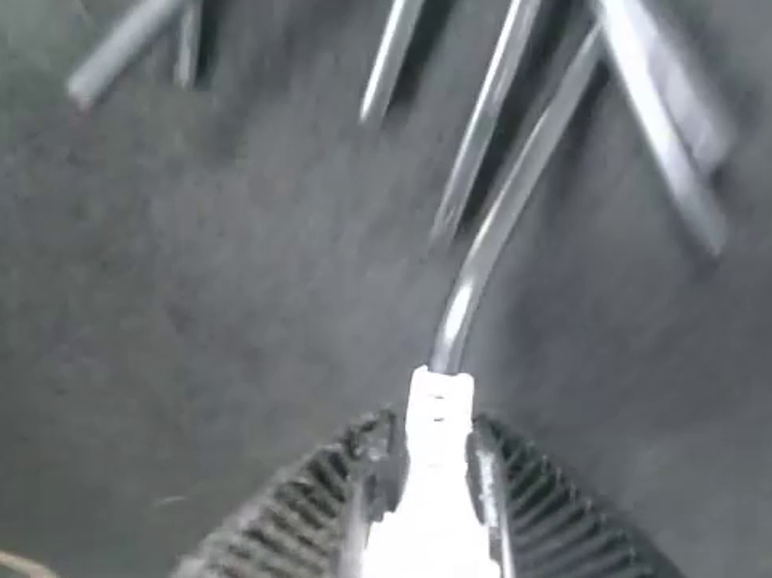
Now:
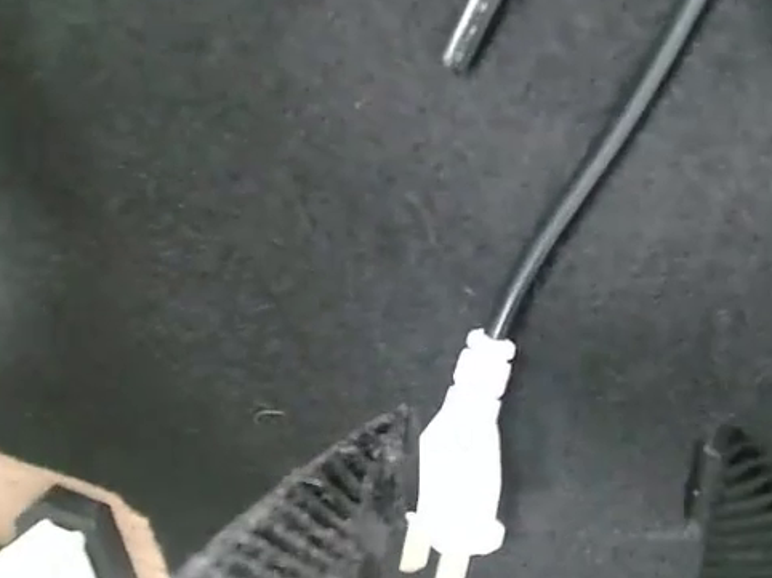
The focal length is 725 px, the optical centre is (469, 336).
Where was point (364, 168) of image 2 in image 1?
[234, 308]
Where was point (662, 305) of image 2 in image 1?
[494, 411]
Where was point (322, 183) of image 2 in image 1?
[199, 320]
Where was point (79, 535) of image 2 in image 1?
out of view
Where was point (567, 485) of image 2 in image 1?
hidden
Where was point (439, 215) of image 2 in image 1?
[302, 344]
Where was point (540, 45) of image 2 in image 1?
[374, 216]
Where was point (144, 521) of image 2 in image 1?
out of view
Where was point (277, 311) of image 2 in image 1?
[170, 420]
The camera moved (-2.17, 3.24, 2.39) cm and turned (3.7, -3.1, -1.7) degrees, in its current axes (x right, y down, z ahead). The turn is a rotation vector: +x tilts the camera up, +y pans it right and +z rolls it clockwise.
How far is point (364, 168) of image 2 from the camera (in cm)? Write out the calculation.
Same point in image 1: (234, 308)
Lens distortion: small
Without the rotation = (234, 308) rotated by (-3.7, 3.1, 1.7) degrees = (277, 349)
Shift in y = 349 - 168 = 181 px
Pixels from centre = 349 - 336 = 13 px
Depth = (focal length × move down - pixels from centre × move ahead) / shift = (725 × 3.24 - 13 × 2.39) / 181 = (2349 - 31.07) / 181 = 2317.93 / 181 = 12.8 cm
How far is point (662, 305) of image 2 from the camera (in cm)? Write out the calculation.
Same point in image 1: (494, 411)
Lens distortion: small
Without the rotation = (494, 411) rotated by (-3.7, 3.1, 1.7) degrees = (531, 460)
Shift in y = 460 - 305 = 155 px
Pixels from centre = 460 - 336 = 124 px
Depth = (focal length × move down - pixels from centre × move ahead) / shift = (725 × 3.24 - 124 × 2.39) / 155 = (2349 - 296.36) / 155 = 2052.64 / 155 = 13.2 cm
